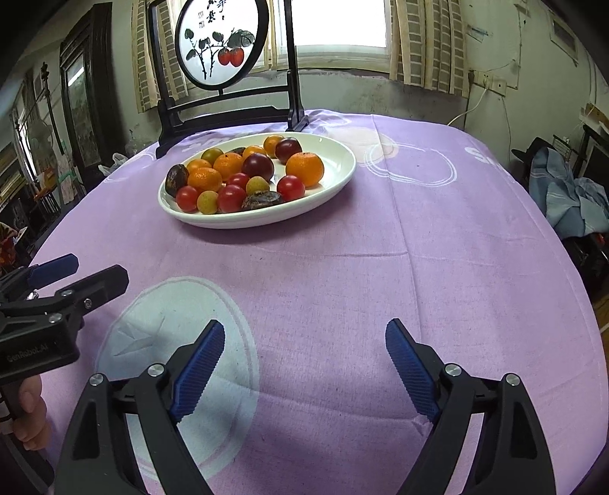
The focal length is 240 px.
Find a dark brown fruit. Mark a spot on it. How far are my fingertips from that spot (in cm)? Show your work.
Where the fingertips would meet: pixel (307, 323), depth ≈ 12.9 cm
Dark brown fruit: pixel (269, 198), depth ≈ 21.0 cm
Forward = object depth − fingertip depth = 21.0 − 12.9 = 8.1 cm
Right of the fingertips ≈ -3.5 cm
Down from the fingertips ≈ -9.2 cm
Straight-line distance = √(forward² + right² + down²) = √(8.1² + (-3.5)² + (-9.2)²) = 12.7 cm
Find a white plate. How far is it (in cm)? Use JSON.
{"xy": [337, 157], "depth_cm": 29.9}
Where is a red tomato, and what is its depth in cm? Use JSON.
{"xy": [231, 196], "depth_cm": 21.7}
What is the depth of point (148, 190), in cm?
32.0
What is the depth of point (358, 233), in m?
0.219
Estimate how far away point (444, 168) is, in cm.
29.6
